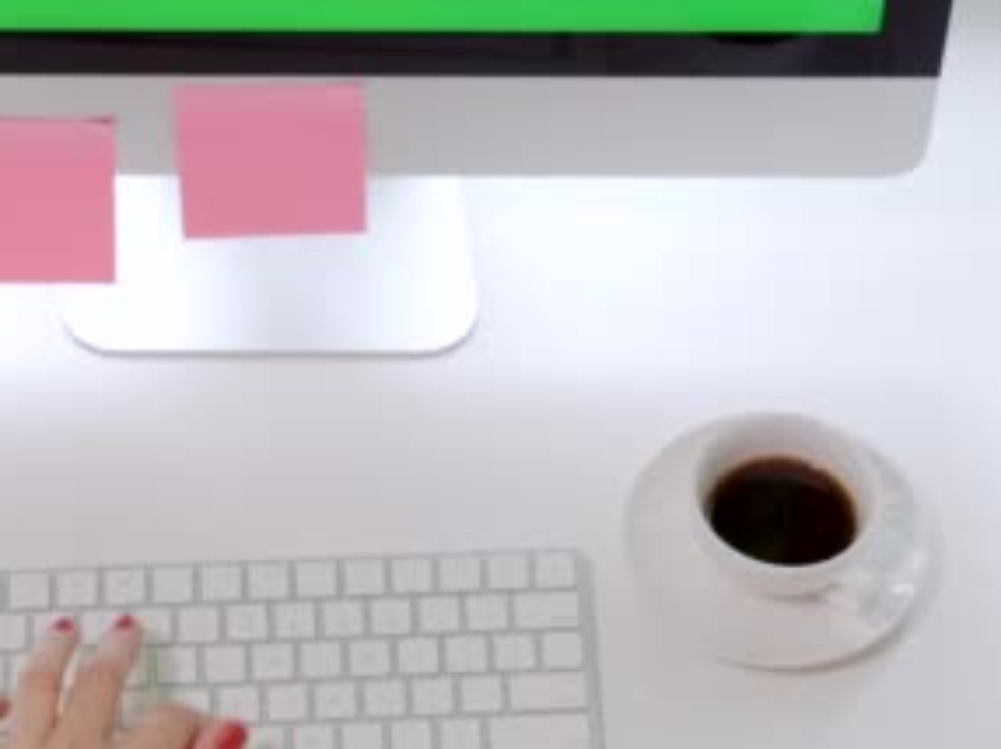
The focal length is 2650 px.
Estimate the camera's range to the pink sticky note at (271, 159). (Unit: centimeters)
101.0 centimeters

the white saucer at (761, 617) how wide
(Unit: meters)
0.116 meters

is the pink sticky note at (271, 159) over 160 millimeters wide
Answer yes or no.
no

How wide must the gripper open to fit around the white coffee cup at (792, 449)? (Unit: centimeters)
7.1 centimeters

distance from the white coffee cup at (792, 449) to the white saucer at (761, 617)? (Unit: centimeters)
6.9 centimeters

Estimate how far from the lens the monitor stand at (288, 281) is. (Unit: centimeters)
112.7 centimeters

